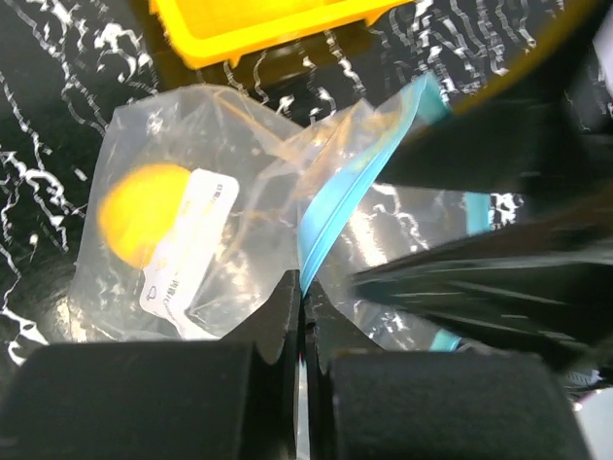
Of the spot at pixel <31, 98> and the spot at pixel <545, 194>, which lies nearer to the camera?
That's the spot at pixel <545, 194>.

what depth is the spot at pixel <100, 428> at
Approximately 30 millimeters.

What's the camera-distance offset of the spot at pixel <255, 35> beyond the spot at pixel <518, 136>?
It's 117 millimeters farther away.

the camera and the spot at pixel <159, 130> more than 130 millimeters apart? Write 1 for yes and 0 for no.
1

What's the camera's distance to the spot at pixel <456, 308>?
136 millimeters or so.

